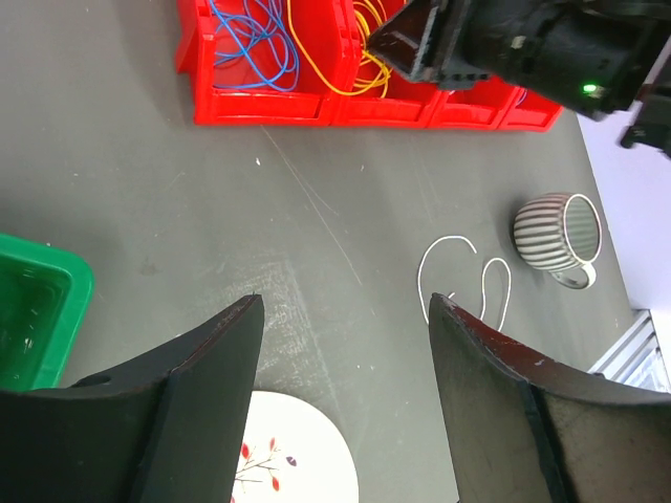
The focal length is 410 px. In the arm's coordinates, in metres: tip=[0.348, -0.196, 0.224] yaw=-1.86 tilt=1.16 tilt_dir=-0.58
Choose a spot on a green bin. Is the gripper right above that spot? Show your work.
Green bin: pixel (45, 280)
Going straight down, the gripper lands at: (205, 321)
Error right in the image ≈ -0.104 m
Error up in the image ≈ 0.020 m
Image right, in the arm's axes = (cos(yaw), sin(yaw)) = (cos(-1.86), sin(-1.86)) = (-0.285, -0.958)
Image up, in the arm's axes = (-sin(yaw), cos(yaw)) = (0.958, -0.285)
Move = error right × image right + error up × image up = -0.104 × (-0.285, -0.958) + 0.020 × (0.958, -0.285) = (0.049, 0.094) m
Target = tip + move = (0.348, -0.196) + (0.049, 0.094) = (0.397, -0.102) m
Length of the move = √(0.049² + 0.094²) = 0.106 m
Lined up (within 0.02 m)? 0.106 ≥ 0.02, so no
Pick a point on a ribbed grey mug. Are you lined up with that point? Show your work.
Ribbed grey mug: pixel (558, 225)
Going straight down, the gripper lands at: (205, 321)
Error right in the image ≈ 0.382 m
Error up in the image ≈ 0.115 m
Image right, in the arm's axes = (cos(yaw), sin(yaw)) = (cos(-1.86), sin(-1.86)) = (-0.285, -0.958)
Image up, in the arm's axes = (-sin(yaw), cos(yaw)) = (0.958, -0.285)
Move = error right × image right + error up × image up = 0.382 × (-0.285, -0.958) + 0.115 × (0.958, -0.285) = (0.001, -0.399) m
Target = tip + move = (0.348, -0.196) + (0.001, -0.399) = (0.349, -0.595) m
Length of the move = √(0.001² + (-0.399)²) = 0.399 m
Lined up (within 0.02 m)? 0.399 ≥ 0.02, so no
